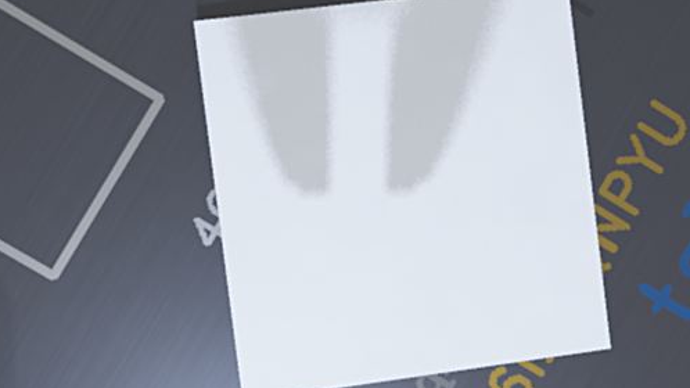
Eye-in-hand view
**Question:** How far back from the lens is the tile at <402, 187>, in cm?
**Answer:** Somewhere near 20.2 cm.

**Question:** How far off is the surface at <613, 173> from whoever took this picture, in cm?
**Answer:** Its depth is about 21.7 cm.

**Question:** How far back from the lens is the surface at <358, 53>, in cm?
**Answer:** The camera is 20.1 cm from the surface at <358, 53>.

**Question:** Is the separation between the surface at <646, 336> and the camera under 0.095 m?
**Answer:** No

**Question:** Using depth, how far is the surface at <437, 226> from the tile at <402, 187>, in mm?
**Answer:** Around 14 mm, point to point.

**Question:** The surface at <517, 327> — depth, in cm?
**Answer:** Somewhere near 20.6 cm.

